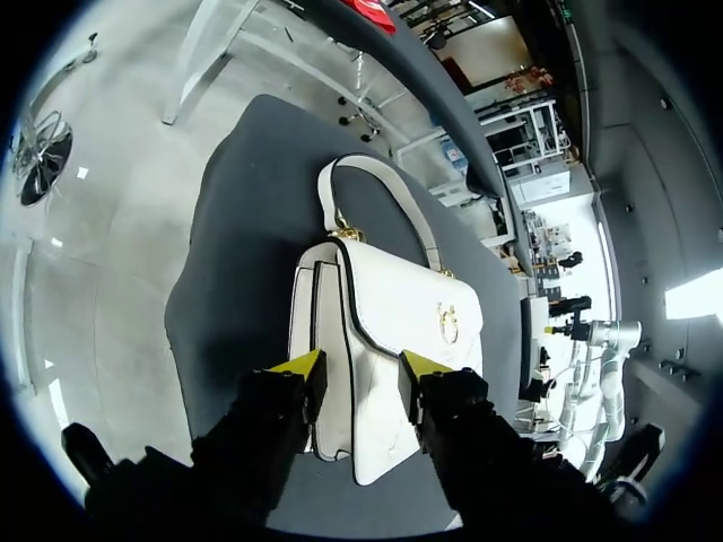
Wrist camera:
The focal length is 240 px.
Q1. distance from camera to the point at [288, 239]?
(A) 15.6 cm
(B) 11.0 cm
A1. (A)

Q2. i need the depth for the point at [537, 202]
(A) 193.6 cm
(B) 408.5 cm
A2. (B)

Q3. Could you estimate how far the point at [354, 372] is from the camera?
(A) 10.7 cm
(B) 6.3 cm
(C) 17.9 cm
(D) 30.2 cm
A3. (A)

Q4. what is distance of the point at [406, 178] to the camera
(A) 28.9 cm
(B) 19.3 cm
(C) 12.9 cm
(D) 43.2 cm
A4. (A)

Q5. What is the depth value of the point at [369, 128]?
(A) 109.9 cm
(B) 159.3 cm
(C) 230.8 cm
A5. (B)

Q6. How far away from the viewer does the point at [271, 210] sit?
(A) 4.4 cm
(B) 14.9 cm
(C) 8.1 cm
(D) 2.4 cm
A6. (B)

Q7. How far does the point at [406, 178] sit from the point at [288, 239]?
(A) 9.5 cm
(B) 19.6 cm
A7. (B)

